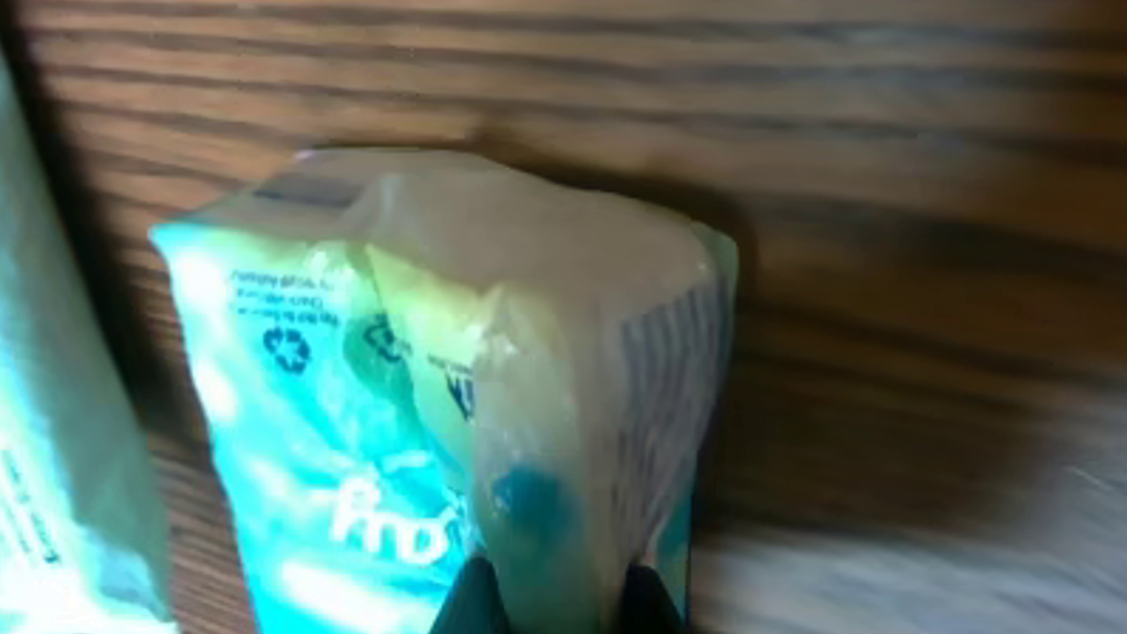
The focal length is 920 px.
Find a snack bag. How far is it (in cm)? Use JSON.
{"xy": [460, 321], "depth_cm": 7.5}
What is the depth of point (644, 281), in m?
0.079
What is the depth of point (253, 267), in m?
0.085
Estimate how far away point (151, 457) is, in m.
0.142
